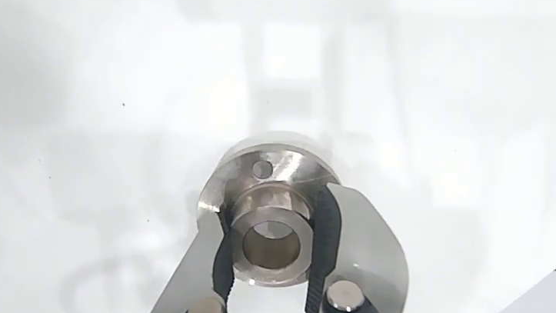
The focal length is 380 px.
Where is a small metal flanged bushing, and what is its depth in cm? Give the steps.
Location: (264, 188)
Edges: (240, 278), (283, 143)
Apparent size = √((283 − 240)² + (278 − 143)²) = 142 px
True size ≈ 5.0 cm
Depth = focal length × true size ÷ apparent size = 380 × 5.0 ÷ 142 = 13.4 cm
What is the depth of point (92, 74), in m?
0.126
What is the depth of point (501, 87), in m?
0.126
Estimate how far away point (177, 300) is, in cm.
9.3
